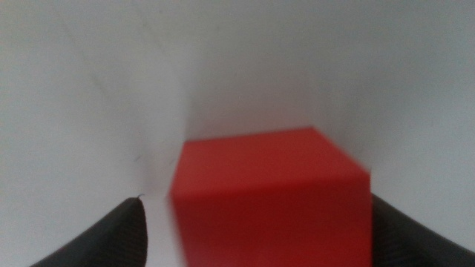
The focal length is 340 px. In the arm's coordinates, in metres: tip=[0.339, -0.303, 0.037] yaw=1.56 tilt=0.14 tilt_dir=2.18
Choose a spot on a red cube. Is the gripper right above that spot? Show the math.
Red cube: pixel (271, 196)
Spot straight below the gripper: (248, 221)
Error right in the image ≈ 0.005 m
Error up in the image ≈ 0.018 m
Image right, in the arm's axes = (cos(yaw), sin(yaw)) = (cos(1.56), sin(1.56)) = (0.011, 1.000)
Image up, in the arm's axes = (-sin(yaw), cos(yaw)) = (-1.000, 0.011)
Move = error right × image right + error up × image up = 0.005 × (0.011, 1.000) + 0.018 × (-1.000, 0.011) = (-0.018, 0.005) m
Target = tip + move = (0.339, -0.303) + (-0.018, 0.005) = (0.321, -0.298) m
Length of the move = √((-0.018)² + 0.005²) = 0.019 m
Lined up (within 0.02 m)? 0.019 < 0.02, so yes
